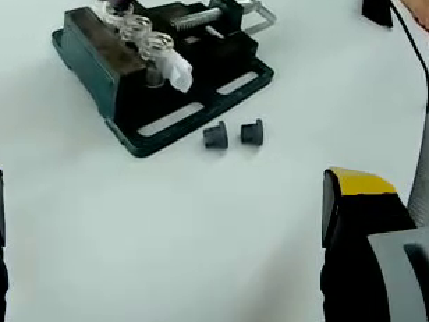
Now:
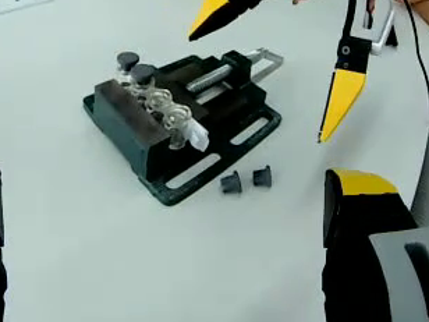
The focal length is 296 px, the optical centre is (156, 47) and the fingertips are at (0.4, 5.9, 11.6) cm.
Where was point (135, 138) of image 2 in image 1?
[105, 69]
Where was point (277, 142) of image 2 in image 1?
[269, 99]
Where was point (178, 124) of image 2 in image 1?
[157, 54]
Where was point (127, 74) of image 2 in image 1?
[103, 0]
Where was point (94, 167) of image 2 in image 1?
[56, 107]
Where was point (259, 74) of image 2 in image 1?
[251, 29]
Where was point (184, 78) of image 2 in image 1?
[167, 15]
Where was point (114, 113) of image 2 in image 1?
[84, 43]
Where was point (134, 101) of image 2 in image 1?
[108, 30]
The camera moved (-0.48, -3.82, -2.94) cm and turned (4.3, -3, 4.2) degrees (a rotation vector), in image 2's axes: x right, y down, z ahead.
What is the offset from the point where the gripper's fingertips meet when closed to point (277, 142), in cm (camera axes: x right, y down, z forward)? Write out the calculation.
Same point in image 1: (269, 99)
Lens distortion: too large to triangulate
Estimated depth ≈ 25.9 cm
Right of the camera ≈ 11.7 cm
Down from the camera ≈ 9.2 cm
Offset = (right, down, depth) − fingertips = (11.7, 9.2, 25.9) − (0.4, 5.9, 11.6) = (11.3, 3.3, 14.3) cm
Is that point where the fingertips would close? no
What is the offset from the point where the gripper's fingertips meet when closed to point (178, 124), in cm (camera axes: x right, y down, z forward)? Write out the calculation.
Same point in image 1: (157, 54)
Lens distortion: small
Corrected for the turn = (157, 54) rotated by (-4.3, 3, -4.2) degrees = (174, 76)
Disparity in y = 76 − 124 = -48 px
Pixels from centre = 76 − 47 = 29 px
Depth = (focal length × move down − pixels from centre × move ahead) ÷ disparity = (296 × (-3.82) − 29 × (-2.94)) ÷ (-48) = (-1130.72 − (-85.26)) ÷ (-48) = -1045.46 ÷ (-48) = 21.8 cm
Right of the camera ≈ 1.7 cm
Down from the camera ≈ 5.8 cm
Offset = (right, down, depth) − fingertips = (1.7, 5.8, 21.8) − (0.4, 5.9, 11.6) = (1.3, -0.1, 10.2) cm
Is that point where the fingertips would close? no
